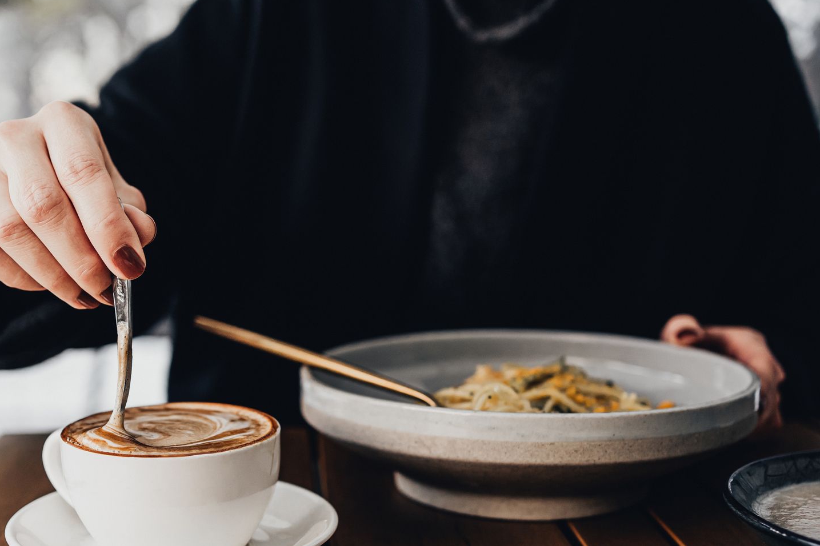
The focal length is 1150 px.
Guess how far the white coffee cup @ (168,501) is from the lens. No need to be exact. roughly 491 mm
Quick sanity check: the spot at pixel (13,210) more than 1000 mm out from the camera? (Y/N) N
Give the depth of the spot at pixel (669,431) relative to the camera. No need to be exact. roughly 560 mm
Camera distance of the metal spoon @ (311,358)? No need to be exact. roughly 661 mm
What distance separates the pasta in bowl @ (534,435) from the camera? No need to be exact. roughly 549 mm
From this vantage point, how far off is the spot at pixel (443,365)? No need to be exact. roughly 795 mm
